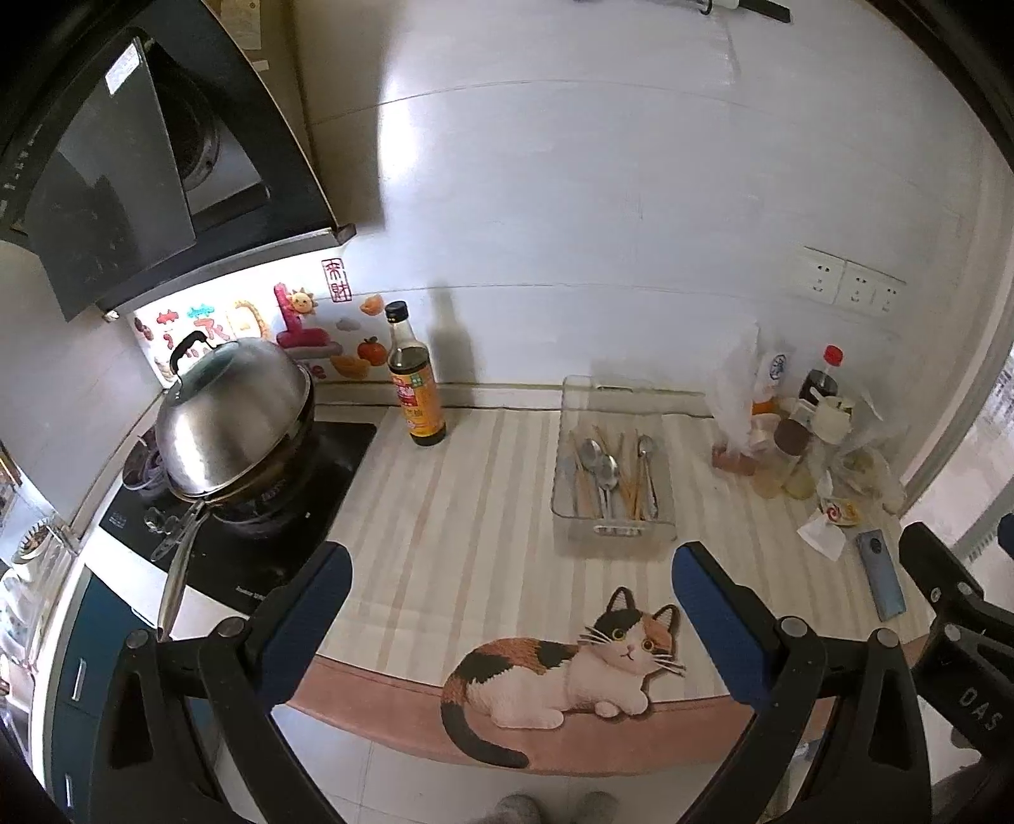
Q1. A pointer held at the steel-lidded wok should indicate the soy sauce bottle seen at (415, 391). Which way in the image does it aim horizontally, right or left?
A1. right

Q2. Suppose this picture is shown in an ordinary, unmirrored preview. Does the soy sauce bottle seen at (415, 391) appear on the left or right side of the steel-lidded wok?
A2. right

